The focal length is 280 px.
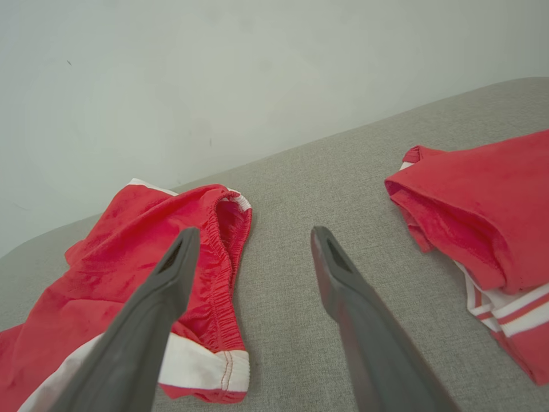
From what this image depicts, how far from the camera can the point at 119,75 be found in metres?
0.52

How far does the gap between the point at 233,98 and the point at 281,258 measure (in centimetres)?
40.3

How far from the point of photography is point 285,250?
25.3cm

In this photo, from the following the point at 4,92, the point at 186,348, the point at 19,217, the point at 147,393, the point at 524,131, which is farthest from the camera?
the point at 19,217

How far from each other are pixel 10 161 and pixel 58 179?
0.11m

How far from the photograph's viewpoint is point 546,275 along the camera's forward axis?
0.468 feet

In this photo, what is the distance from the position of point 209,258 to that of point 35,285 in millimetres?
289

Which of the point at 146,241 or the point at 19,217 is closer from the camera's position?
the point at 146,241

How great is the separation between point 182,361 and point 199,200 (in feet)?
0.66

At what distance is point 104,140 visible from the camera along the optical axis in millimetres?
595

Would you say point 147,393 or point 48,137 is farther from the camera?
point 48,137

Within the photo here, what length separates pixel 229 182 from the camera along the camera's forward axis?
1.328ft

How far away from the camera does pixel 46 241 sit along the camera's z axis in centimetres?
48.0

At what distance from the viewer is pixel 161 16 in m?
0.46

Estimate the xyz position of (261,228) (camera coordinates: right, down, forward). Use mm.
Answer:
(-14, 23, 287)

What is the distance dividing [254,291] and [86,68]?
1.808 ft

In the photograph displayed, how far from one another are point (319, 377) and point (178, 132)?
540mm

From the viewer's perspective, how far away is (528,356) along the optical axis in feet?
0.46

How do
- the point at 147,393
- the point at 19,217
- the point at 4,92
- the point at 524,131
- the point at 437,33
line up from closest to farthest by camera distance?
the point at 147,393
the point at 524,131
the point at 437,33
the point at 4,92
the point at 19,217

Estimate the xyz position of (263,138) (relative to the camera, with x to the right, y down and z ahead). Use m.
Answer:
(-0.023, -0.143, 0.595)

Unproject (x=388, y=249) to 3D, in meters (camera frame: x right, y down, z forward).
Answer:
(0.088, 0.034, 0.221)

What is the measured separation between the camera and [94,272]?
0.30m

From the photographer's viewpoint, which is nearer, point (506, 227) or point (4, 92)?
point (506, 227)
